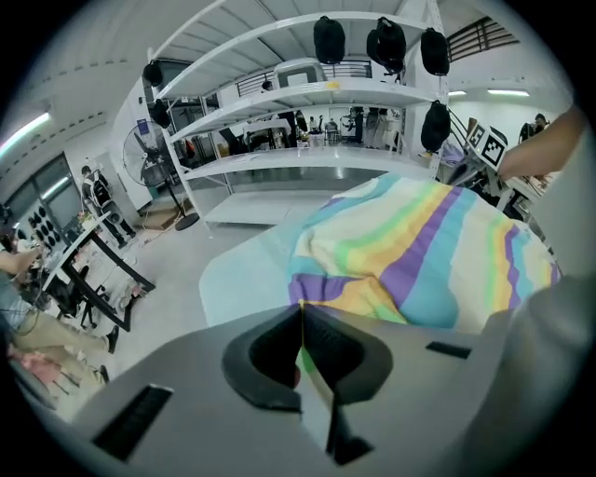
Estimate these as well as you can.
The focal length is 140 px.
nearer the camera, the spot at pixel <277, 141> or the spot at pixel <198, 236>:
spot at pixel <198, 236>
depth separation the spot at pixel <286, 258> to the spot at pixel <187, 162> (metres):
3.52
3D dist the spot at pixel <204, 143> to the spot at pixel <198, 236> (metres):
4.84
the spot at pixel <204, 143> camera range (metres):
3.98
distance from camera to the spot at pixel <346, 152> (metres):
0.90
the spot at pixel <275, 141> distance from the spot at pixel <346, 152> (metres):
2.43
the spot at pixel <275, 141> depth from viewpoint (metres):
2.65
